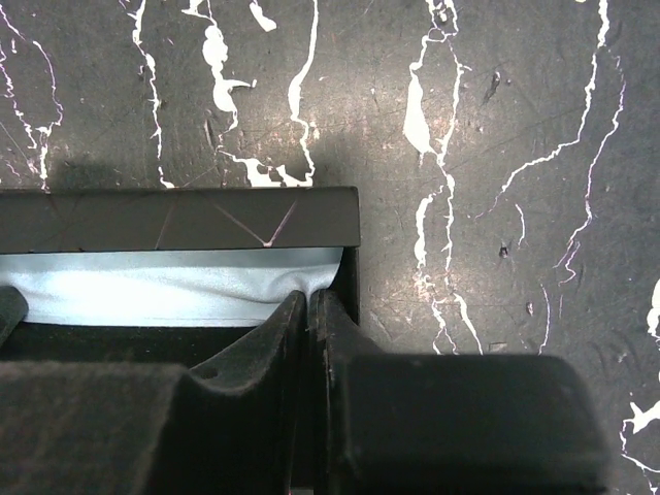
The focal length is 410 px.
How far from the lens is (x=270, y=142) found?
0.147 m

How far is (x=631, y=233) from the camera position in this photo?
155 mm

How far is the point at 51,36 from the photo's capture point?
139 mm

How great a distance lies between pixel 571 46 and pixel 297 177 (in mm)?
108

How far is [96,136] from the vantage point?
0.477 ft

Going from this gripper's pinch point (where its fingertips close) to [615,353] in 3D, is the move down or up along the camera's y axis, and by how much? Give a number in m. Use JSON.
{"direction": "down", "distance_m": 0.025}

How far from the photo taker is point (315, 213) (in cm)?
12.1

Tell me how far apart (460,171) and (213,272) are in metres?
0.099

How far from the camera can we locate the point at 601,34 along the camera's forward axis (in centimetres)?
14.1

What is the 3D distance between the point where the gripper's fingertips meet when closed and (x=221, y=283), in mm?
33

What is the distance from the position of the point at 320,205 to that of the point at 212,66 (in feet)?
0.219

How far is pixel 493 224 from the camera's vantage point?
6.06 inches

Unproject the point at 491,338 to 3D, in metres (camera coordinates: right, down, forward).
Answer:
(0.065, 0.035, 0.163)

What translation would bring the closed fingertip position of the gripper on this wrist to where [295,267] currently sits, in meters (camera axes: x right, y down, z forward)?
(-0.005, -0.011, 0.001)

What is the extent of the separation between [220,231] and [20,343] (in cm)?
9.8

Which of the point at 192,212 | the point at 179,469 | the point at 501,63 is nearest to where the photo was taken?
the point at 179,469

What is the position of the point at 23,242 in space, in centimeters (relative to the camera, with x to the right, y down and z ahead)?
(-9.3, -0.3, 12.1)

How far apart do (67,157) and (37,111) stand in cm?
1.8

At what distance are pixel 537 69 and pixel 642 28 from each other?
38mm

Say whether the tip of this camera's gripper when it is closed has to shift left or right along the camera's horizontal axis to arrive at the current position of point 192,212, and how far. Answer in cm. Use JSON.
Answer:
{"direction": "left", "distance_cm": 3.4}

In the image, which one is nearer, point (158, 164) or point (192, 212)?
point (192, 212)

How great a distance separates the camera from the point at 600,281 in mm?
159

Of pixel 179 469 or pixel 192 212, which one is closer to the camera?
pixel 179 469

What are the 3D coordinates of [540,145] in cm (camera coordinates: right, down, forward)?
(7.7, -3.9, 14.8)

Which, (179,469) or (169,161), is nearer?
(179,469)

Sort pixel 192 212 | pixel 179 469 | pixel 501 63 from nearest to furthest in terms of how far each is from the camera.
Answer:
pixel 179 469
pixel 192 212
pixel 501 63

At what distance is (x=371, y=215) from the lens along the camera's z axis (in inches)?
6.00
